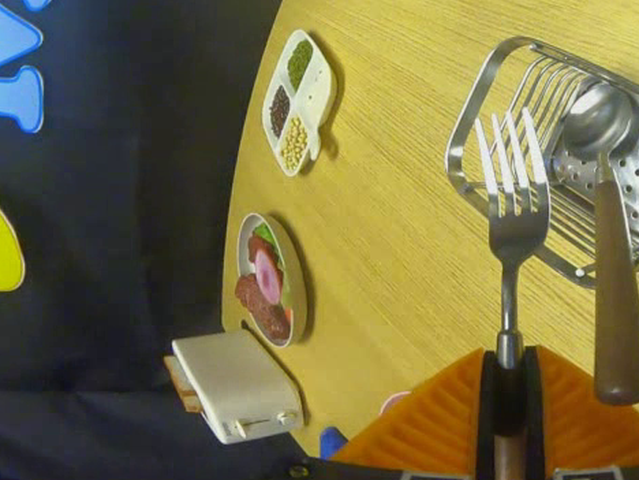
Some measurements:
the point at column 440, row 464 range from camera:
85 mm
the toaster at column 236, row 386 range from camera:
641 mm
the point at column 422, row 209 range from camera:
360 mm
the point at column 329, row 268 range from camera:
518 mm
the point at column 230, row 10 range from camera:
651 mm
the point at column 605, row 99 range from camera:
183 mm
